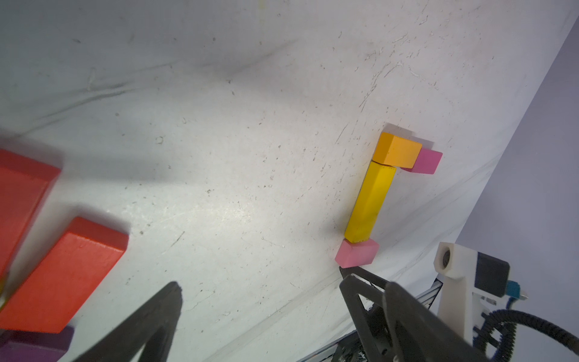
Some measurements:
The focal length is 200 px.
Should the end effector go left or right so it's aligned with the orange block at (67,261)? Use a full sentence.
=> In the photo, the orange block at (67,261) is found to the left of the gripper.
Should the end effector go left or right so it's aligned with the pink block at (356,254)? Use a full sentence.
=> In the photo, the pink block at (356,254) is found to the right of the gripper.
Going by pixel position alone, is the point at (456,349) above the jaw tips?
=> No.
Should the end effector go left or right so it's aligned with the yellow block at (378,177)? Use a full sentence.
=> In the photo, the yellow block at (378,177) is found to the right of the gripper.
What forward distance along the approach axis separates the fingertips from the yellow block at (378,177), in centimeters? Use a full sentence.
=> Along the tool axis, the yellow block at (378,177) sits beyond the tool tip by 13.0 centimeters.
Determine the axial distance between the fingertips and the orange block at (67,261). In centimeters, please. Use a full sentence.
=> In the gripper's forward direction, the gap from the tips to the orange block at (67,261) measures 1.3 centimeters.
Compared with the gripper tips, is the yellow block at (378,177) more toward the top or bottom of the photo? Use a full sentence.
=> The yellow block at (378,177) is nearer the top of the photo than the gripper tips.
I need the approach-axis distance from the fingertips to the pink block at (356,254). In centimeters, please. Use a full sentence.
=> Looking down the gripper's axis, the fingertips are behind the pink block at (356,254) by 12.1 centimeters.
